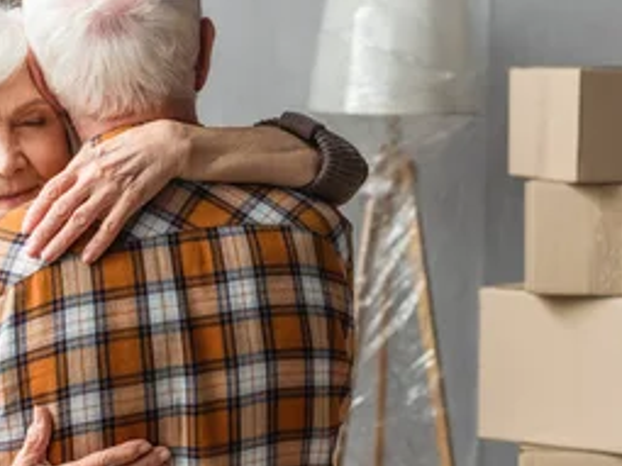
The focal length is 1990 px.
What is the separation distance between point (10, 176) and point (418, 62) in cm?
203

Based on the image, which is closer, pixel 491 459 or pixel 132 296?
pixel 132 296

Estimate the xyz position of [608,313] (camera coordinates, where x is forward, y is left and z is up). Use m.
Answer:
(3.08, -0.46, -0.13)

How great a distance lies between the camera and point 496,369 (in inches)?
126

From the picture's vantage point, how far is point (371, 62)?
3.77 metres

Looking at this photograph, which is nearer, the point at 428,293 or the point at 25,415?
the point at 25,415

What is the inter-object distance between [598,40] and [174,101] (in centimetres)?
259

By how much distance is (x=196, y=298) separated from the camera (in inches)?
61.2

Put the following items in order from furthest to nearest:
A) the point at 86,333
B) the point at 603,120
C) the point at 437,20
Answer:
the point at 437,20, the point at 603,120, the point at 86,333

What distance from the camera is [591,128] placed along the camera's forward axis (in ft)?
9.87

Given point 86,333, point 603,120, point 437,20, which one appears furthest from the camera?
point 437,20

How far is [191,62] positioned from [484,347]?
5.43 ft

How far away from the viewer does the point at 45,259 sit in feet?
4.99

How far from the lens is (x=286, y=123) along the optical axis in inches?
72.9

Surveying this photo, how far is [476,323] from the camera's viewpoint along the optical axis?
13.7ft

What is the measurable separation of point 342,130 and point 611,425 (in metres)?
1.10

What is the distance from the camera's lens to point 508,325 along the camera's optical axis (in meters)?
3.19

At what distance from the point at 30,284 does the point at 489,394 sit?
5.84ft

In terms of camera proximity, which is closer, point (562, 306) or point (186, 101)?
point (186, 101)

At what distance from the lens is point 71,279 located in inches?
59.8

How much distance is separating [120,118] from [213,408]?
0.25m

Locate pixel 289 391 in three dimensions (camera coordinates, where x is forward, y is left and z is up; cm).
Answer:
(162, 2, -13)

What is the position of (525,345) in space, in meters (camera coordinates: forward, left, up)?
(3.17, -0.34, -0.18)
